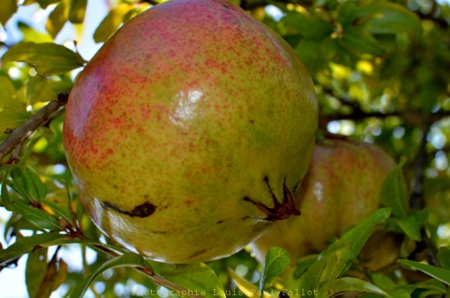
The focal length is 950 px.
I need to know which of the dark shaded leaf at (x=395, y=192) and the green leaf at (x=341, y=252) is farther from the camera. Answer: The dark shaded leaf.
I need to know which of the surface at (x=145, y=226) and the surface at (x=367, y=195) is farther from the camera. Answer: The surface at (x=367, y=195).
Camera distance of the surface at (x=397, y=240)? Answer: 60.4 cm.
